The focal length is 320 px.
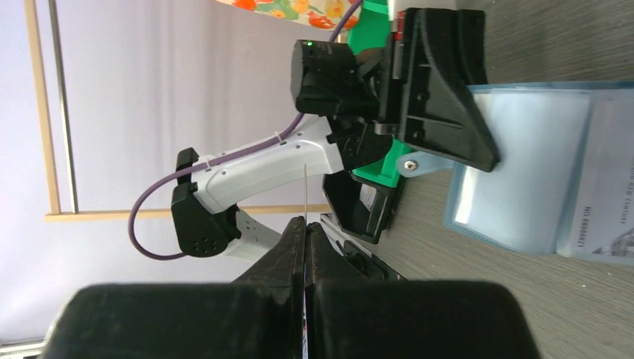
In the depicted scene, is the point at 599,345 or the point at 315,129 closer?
the point at 599,345

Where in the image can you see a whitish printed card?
(607,217)

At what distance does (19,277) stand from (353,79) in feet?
3.142

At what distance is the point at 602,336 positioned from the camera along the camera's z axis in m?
0.252

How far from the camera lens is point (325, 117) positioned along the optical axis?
0.366m

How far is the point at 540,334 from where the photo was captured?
0.990 feet

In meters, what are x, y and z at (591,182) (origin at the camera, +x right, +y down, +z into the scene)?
(0.160, -0.001, 0.184)

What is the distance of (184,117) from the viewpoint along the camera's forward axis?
83.0cm

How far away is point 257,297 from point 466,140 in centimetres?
21.0

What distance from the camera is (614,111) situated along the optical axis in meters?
0.173

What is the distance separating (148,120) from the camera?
2.660 feet

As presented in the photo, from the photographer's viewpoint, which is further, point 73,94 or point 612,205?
point 73,94

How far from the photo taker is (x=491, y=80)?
35.2 cm

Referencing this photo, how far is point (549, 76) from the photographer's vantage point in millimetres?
289

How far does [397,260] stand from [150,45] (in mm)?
751

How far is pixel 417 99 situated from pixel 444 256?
269mm

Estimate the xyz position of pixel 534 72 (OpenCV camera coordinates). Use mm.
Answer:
(209, -105, 302)

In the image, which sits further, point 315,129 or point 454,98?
point 315,129
